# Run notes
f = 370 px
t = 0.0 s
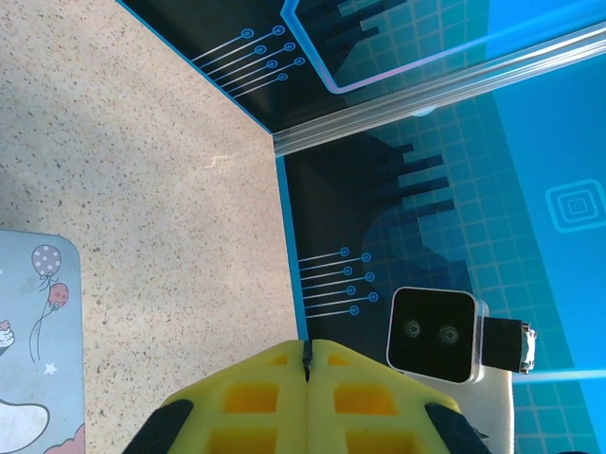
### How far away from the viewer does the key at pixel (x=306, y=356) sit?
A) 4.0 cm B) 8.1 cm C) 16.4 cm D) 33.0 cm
B

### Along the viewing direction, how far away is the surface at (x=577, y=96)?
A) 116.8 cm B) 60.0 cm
B

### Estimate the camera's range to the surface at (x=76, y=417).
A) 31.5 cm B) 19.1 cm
B

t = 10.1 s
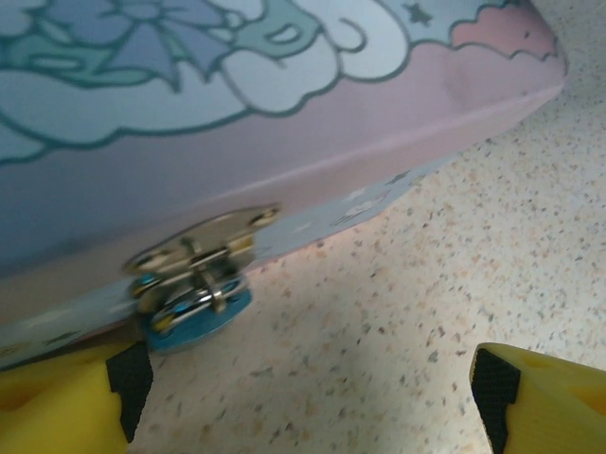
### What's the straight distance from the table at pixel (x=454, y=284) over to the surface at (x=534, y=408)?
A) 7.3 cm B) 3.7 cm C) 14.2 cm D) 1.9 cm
A

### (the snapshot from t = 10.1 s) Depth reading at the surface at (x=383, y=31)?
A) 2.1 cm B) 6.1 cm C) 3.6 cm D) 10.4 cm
B

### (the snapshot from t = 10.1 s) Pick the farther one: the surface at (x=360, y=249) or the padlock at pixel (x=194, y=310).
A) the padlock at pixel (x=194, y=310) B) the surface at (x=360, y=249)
B

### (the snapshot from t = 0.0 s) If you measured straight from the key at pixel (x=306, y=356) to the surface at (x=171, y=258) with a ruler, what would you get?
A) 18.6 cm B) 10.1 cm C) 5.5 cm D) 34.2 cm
D

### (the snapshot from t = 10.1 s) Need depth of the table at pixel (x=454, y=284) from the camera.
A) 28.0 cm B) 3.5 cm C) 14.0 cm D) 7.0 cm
C

